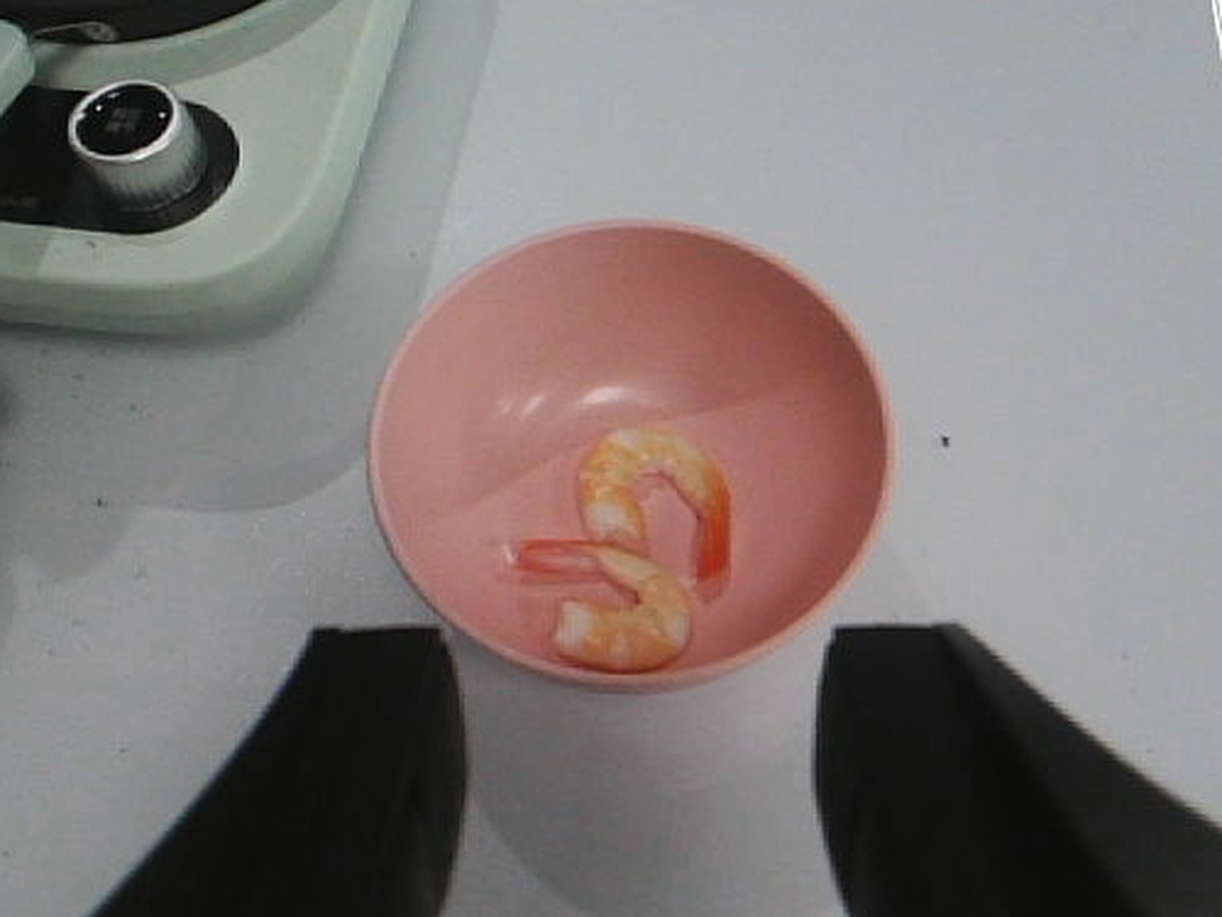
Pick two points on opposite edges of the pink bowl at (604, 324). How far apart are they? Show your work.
True size: about 13.1 cm
Edges: (398, 347), (861, 557)
Size in pixels = sqrt((861 - 398)^2 + (557 - 347)^2) = 508 px
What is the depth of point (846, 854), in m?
0.10
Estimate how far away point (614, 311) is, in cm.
35.4
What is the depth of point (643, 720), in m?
0.33
